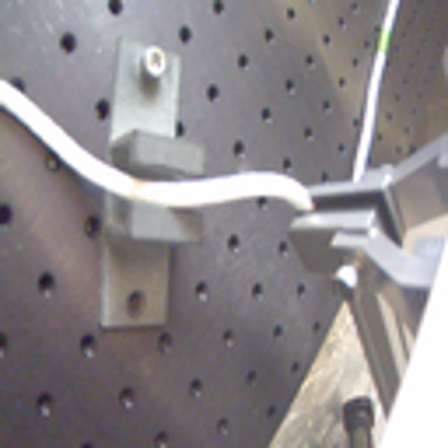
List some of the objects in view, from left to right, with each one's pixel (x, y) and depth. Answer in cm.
- silver screw: [155, 61], 14.9 cm
- black cylindrical part: [358, 414], 47.7 cm

